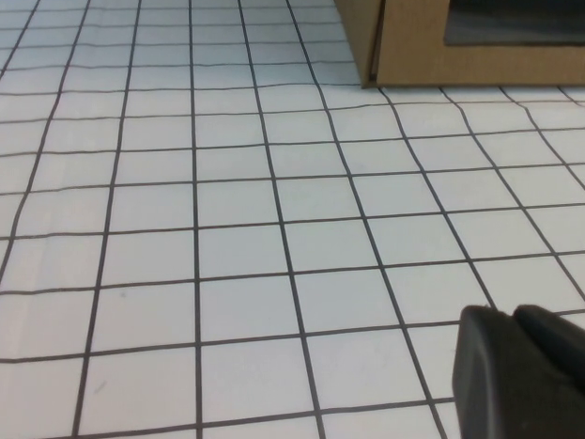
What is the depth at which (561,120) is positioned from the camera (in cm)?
40.4

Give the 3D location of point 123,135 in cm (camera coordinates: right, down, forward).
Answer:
(-10.9, -5.4, 36.7)

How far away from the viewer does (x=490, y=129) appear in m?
0.392

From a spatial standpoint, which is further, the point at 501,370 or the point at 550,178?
the point at 550,178

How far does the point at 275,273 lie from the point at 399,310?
0.206ft

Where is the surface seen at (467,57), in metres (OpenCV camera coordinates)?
(0.124, -0.115, 0.412)

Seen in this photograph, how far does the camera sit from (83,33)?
1.558ft

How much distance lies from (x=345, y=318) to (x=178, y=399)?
8.3 cm

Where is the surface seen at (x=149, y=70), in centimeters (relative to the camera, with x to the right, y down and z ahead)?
(-10.8, -11.2, 43.2)

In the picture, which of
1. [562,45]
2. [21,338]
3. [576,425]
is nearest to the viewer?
[576,425]

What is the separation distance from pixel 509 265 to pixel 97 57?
33.7 cm

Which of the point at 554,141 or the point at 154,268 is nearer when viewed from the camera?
the point at 154,268

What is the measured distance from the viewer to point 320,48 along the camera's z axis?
18.67 inches

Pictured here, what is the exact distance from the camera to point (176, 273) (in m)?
0.280

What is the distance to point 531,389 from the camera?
8.3 centimetres

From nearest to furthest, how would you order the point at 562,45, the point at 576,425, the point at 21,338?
the point at 576,425, the point at 21,338, the point at 562,45

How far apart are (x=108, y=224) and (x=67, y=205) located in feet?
0.096

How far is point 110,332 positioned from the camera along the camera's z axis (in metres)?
0.252

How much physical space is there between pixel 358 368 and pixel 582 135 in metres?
0.253

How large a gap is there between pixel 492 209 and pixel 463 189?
0.021m

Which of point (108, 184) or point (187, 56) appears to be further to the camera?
point (187, 56)

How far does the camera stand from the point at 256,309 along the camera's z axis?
26.5 cm

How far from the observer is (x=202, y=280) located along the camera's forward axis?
0.277 metres
